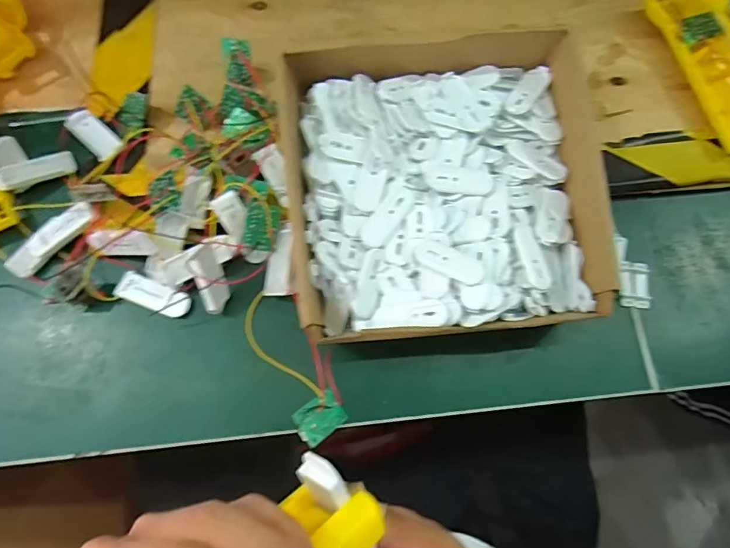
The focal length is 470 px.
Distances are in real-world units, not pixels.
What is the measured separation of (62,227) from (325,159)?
214mm

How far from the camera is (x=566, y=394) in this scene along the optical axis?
1.111ft

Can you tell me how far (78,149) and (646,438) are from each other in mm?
1128

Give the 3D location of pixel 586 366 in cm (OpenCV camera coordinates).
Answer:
(16.5, 6.9, 34.5)

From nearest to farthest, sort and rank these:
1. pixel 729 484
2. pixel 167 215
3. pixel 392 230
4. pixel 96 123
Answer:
pixel 392 230, pixel 167 215, pixel 96 123, pixel 729 484

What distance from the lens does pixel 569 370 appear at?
34.5 cm

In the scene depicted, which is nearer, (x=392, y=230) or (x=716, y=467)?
(x=392, y=230)

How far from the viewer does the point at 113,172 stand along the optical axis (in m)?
0.39

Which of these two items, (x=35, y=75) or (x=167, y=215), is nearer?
(x=167, y=215)

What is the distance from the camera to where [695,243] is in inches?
14.61

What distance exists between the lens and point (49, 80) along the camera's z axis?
0.43 meters

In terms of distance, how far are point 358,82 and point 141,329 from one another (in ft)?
0.81

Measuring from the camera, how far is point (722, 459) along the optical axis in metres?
0.98

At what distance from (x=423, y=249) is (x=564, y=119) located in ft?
0.48

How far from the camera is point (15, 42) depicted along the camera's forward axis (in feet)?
1.34

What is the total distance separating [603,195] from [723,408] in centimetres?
74.1

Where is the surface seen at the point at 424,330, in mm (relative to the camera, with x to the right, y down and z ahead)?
(39, 37, 306)

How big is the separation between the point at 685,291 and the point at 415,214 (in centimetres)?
22.5

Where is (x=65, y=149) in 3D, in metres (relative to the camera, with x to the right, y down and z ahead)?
(-0.255, -0.106, 0.418)

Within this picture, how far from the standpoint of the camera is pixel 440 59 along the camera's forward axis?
36.2 centimetres

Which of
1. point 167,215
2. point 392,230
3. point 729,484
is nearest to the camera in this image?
point 392,230

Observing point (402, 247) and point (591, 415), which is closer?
point (402, 247)

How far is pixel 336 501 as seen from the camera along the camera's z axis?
0.611ft
